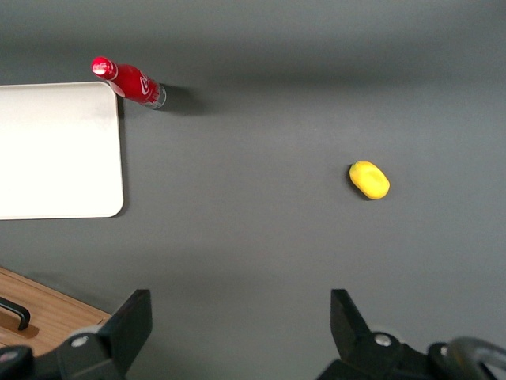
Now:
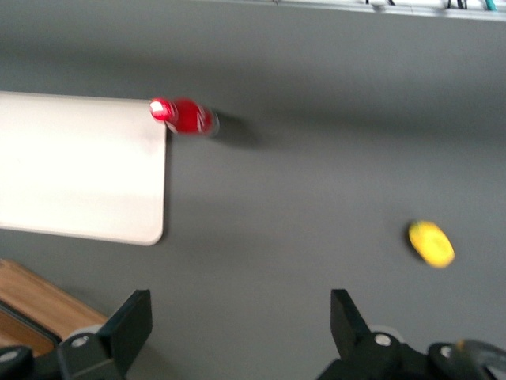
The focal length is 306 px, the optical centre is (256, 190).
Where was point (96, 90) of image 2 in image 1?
[46, 76]
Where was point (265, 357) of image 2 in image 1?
[236, 314]
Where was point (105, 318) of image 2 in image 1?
[75, 300]
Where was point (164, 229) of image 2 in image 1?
[124, 202]
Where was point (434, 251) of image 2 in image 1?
[372, 185]
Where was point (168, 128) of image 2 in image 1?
[119, 105]
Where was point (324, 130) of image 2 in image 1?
[262, 90]
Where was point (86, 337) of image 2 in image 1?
on the gripper
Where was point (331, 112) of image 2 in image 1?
[266, 74]
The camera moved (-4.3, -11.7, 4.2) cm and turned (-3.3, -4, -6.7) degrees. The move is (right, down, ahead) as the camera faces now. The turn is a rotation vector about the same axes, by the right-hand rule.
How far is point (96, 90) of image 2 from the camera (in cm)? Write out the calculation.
In image 1: (46, 76)
Lens distortion: small
Without the rotation = (46, 76) rotated by (3.3, 4, 6.7) degrees = (86, 39)
Shift in y = 39 - 90 = -51 px
Pixels from centre = 39 - 190 = -151 px
Depth = (focal length × move down - pixels from centre × move ahead) / shift = (306 × (-11.7) - (-151) × 4.2) / (-51) = (-3580.2 - (-634.2)) / (-51) = -2946 / (-51) = 57.8 cm
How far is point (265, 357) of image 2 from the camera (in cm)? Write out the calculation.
In image 1: (236, 314)
Lens distortion: small
Without the rotation = (236, 314) rotated by (3.3, 4, 6.7) degrees = (245, 292)
Shift in y = 292 - 357 = -65 px
Pixels from centre = 292 - 190 = 102 px
Depth = (focal length × move down - pixels from centre × move ahead) / shift = (306 × (-11.7) - 102 × 4.2) / (-65) = (-3580.2 - 428.4) / (-65) = -4008.6 / (-65) = 61.7 cm
